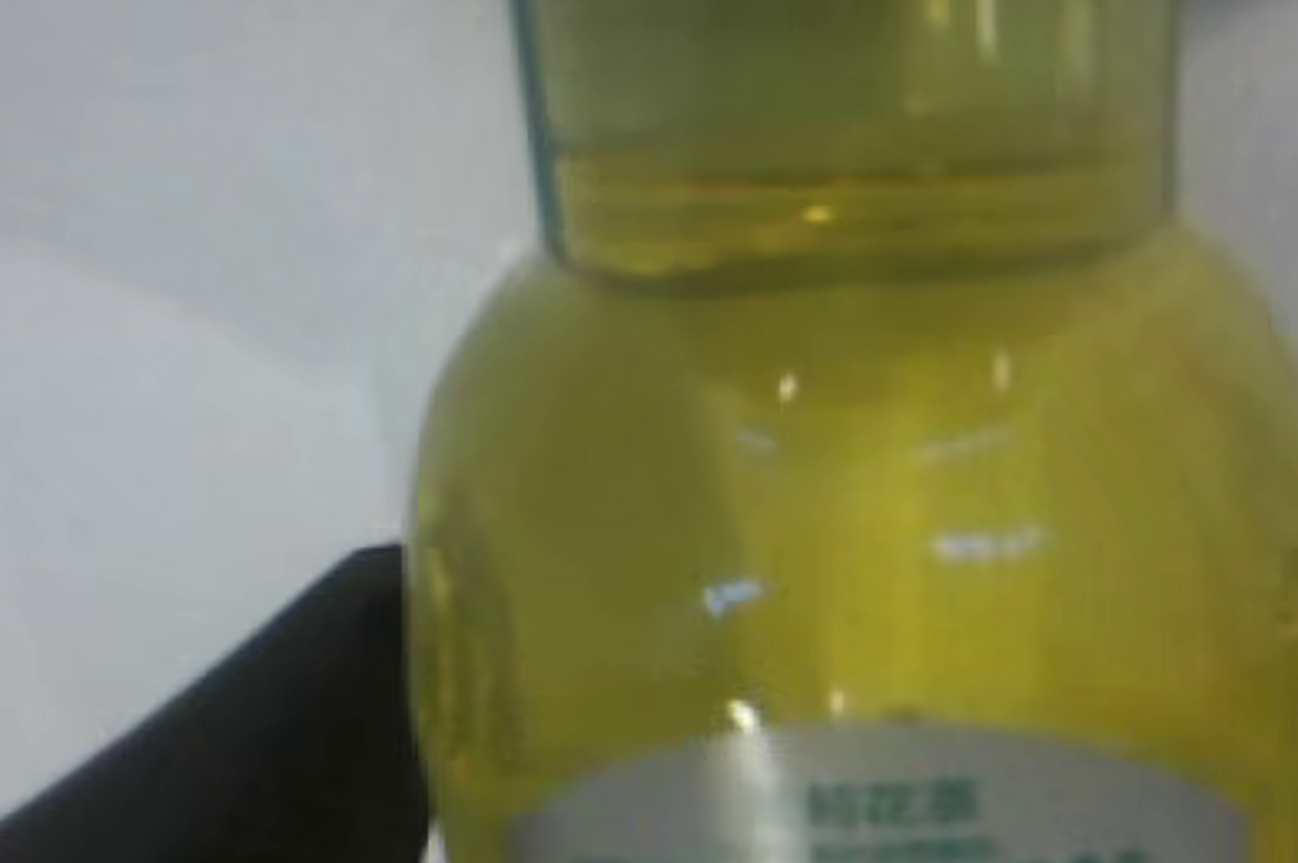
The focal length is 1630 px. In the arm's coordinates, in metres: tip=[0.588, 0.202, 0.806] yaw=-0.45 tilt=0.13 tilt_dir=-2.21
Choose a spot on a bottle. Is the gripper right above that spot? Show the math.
Bottle: pixel (801, 778)
Spot straight below the gripper: (876, 657)
Offset right in the image: about -0.005 m
Offset up in the image: about 0.017 m, ignoring height (the point only appears below the landing spot because of the viewpoint)
Image right, in the arm's axes = (cos(yaw), sin(yaw)) = (cos(-0.45), sin(-0.45)) = (0.900, -0.435)
Image up, in the arm's axes = (-sin(yaw), cos(yaw)) = (0.435, 0.900)
Move = offset right * image right + offset up * image up = -0.005 * (0.900, -0.435) + 0.017 * (0.435, 0.900) = (0.003, 0.017) m
Goal = tip + move = (0.588, 0.202) + (0.003, 0.017) = (0.591, 0.219) m
Length of the move = sqrt(0.003^2 + 0.017^2) = 0.017 m
Lined up (within 0.02 m)? 0.017 < 0.02, so yes
